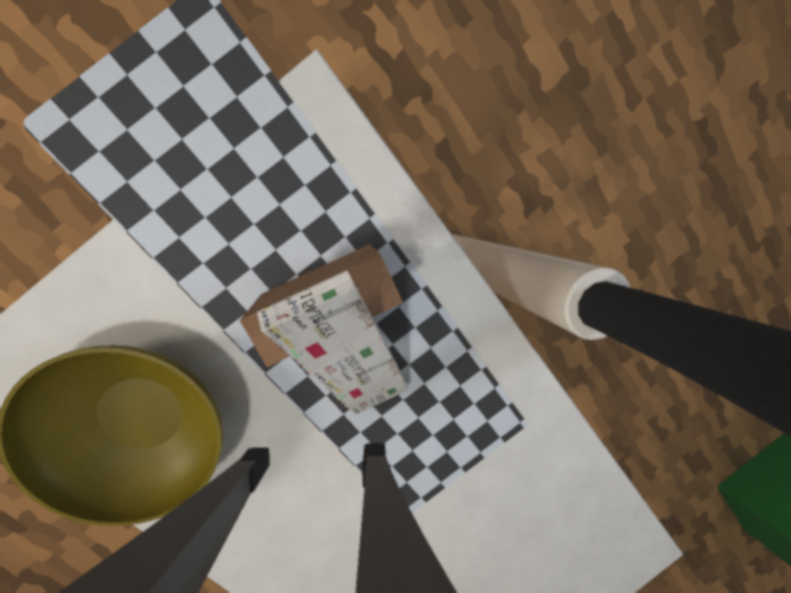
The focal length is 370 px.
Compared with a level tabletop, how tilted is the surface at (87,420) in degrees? 25
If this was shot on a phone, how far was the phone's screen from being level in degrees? 16
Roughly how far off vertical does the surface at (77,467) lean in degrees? 52
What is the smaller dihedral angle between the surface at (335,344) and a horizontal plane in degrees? 40
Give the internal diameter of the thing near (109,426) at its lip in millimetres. 184
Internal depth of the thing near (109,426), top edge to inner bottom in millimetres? 50
